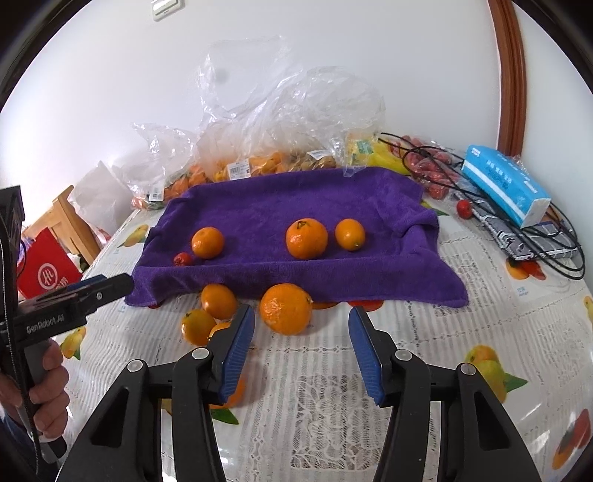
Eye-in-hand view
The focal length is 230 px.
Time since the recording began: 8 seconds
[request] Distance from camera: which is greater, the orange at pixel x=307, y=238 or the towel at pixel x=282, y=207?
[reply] The towel
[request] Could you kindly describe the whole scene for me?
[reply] A table with a fruit-patterned covering holds a purple towel, with several orange fruits on and in front of it. Clear plastic bags of produce sit at the back, and a blue and white package lies near black cables on the right. A hand holding a black device is visible on the left, and dark gripper fingers with blue pads reach in from the bottom.
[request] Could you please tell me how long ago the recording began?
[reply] 8 seconds ago.
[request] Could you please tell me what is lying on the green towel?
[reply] The towel is actually purple, and it has some orange fruits and a small red item on it.
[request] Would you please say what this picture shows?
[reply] It shows a gripper with two blue-padded fingers in front of a table with fruit, a cloth and plastic bags.
